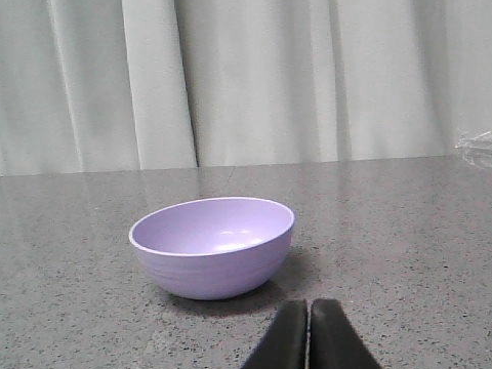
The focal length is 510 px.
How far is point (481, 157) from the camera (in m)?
0.820
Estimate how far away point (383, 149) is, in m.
0.859
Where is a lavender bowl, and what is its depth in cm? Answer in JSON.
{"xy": [250, 232], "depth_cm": 47.3}
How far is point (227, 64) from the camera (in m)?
0.821
